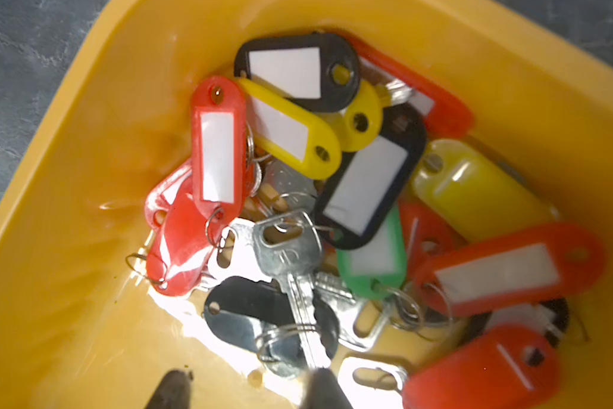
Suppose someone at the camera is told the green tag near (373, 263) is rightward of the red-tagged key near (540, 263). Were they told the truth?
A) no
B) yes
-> A
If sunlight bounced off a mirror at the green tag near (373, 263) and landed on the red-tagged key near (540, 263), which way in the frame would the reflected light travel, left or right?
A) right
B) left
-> A
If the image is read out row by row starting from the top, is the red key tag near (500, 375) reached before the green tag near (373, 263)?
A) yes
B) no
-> B
